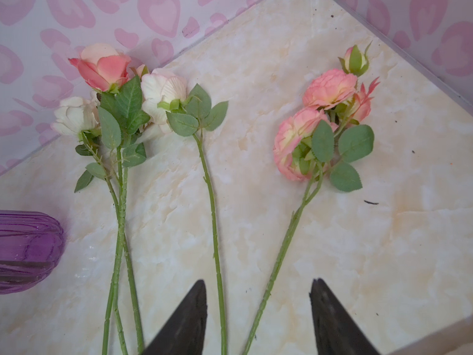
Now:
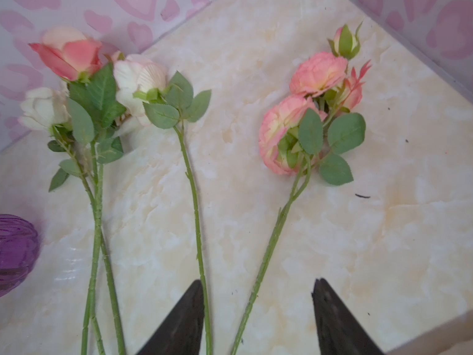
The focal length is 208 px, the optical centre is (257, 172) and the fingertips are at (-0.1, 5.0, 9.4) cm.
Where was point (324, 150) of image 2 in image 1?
[335, 158]
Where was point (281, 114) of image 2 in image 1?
[296, 124]
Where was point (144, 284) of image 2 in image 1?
[163, 280]
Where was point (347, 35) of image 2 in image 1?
[357, 55]
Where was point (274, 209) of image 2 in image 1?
[288, 213]
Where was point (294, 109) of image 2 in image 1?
[307, 121]
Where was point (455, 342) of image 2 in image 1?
[461, 343]
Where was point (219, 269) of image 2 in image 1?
[234, 267]
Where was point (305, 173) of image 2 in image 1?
[317, 179]
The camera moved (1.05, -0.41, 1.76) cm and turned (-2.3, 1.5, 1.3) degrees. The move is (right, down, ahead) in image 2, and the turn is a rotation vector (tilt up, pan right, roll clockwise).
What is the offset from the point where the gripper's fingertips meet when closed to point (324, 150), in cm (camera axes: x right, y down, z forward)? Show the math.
Match in image 1: (335, 158)
Lens distortion: small
With the camera's turn undone = (335, 158) rotated by (2.3, -1.5, -1.3) degrees = (329, 148)
Disparity in x = 329 - 324 = 5 px, too small to triangulate
Depth ≈ 21.6 cm
Right of the camera = (x - centre x) × depth / focal length = (324 - 257) × 21.6 / 208 = 7.0 cm
Down from the camera = (y - centre y) × depth / focal length = (150 - 172) × 21.6 / 208 = -2.3 cm
From the fingertips = (right, down, depth) - fingertips = (7.0, -2.3, 21.6) - (-0.1, 5.0, 9.4) = (7.1, -7.3, 12.2) cm
Would closing now pinch that exact spot? no
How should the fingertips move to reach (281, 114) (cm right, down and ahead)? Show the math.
Match in image 1: (296, 124)
Lens distortion: small
With the camera's turn undone = (296, 124) rotated by (2.3, -1.5, -1.3) degrees = (290, 115)
Disparity in x = 290 - 281 = 9 px, too small to triangulate
Depth ≈ 19.9 cm
Right of the camera ≈ 2.4 cm
Down from the camera ≈ -5.3 cm
From the fingertips = (right, down, depth) - fingertips = (2.4, -5.3, 19.9) - (-0.1, 5.0, 9.4) = (2.5, -10.3, 10.5) cm
Would closing now pinch that exact spot? no
